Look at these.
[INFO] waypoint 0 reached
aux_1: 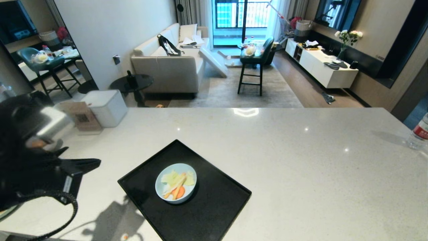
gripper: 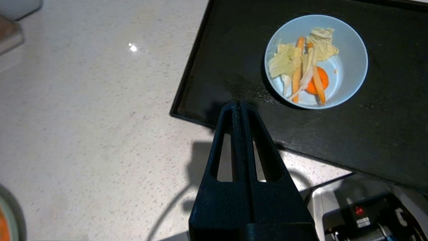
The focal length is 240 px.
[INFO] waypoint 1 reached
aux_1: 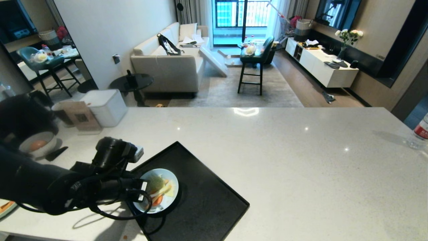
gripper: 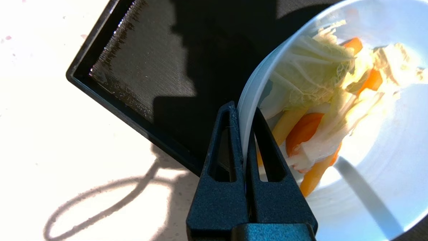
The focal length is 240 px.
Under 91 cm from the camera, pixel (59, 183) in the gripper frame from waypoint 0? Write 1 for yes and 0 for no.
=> 1
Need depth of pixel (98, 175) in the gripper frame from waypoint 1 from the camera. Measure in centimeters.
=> 19.1
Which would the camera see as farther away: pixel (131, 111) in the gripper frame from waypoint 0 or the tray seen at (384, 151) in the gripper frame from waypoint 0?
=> pixel (131, 111) in the gripper frame from waypoint 0
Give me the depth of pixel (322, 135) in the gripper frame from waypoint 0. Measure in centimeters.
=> 33.2
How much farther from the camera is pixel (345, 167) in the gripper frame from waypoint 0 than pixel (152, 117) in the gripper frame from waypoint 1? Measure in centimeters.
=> 13.3
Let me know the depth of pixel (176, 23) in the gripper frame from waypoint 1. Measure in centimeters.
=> 16.6
